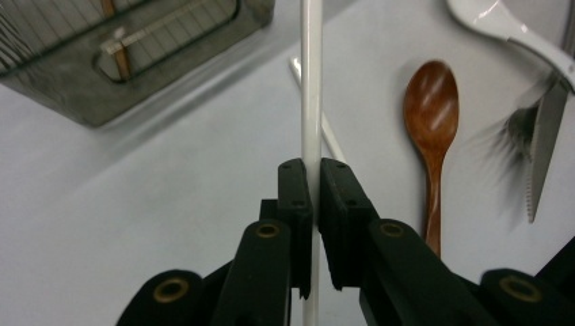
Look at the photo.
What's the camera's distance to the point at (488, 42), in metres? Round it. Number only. 0.24
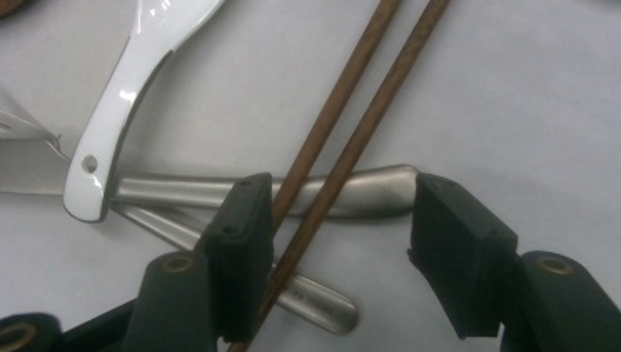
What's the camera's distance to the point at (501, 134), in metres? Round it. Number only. 0.13
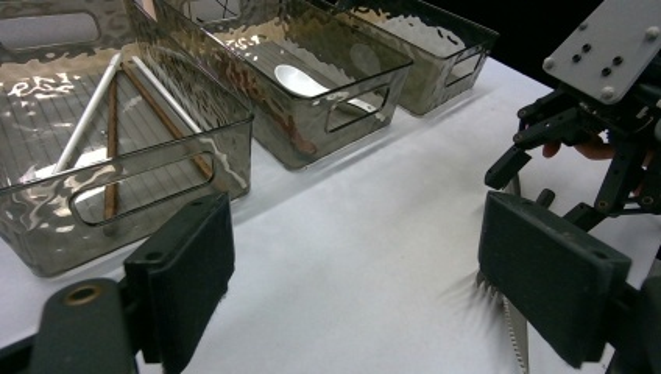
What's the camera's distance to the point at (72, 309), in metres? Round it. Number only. 0.06
